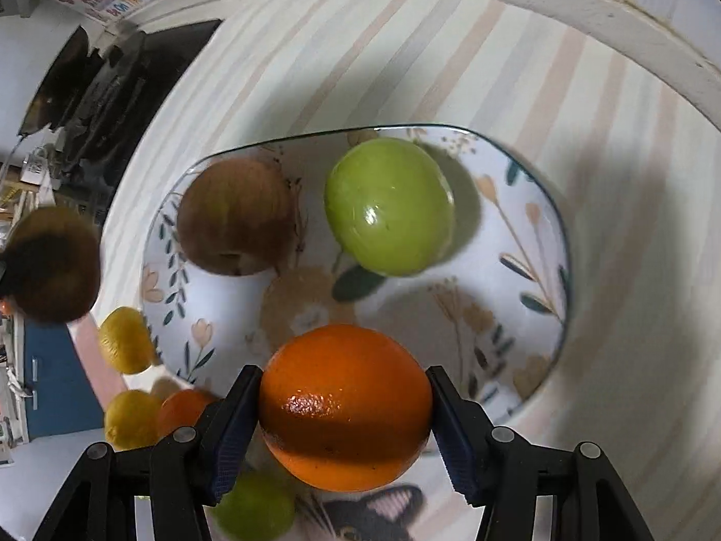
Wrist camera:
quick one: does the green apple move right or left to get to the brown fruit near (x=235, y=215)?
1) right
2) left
2
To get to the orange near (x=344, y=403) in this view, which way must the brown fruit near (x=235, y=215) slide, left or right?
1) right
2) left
1
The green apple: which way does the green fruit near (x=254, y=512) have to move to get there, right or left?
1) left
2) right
2
